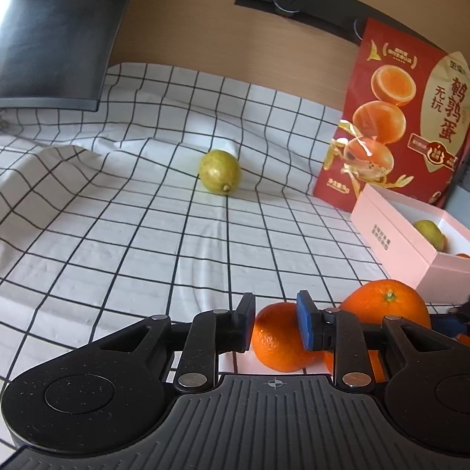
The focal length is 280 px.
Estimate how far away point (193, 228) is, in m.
0.289
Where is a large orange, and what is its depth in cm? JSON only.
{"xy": [384, 302], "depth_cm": 13.7}
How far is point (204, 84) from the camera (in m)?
0.424
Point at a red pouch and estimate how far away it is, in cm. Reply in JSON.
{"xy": [403, 116], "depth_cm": 39.4}
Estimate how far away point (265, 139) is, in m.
0.462
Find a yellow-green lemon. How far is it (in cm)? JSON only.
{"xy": [219, 171], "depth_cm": 35.2}
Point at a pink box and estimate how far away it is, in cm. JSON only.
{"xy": [414, 254], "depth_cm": 28.3}
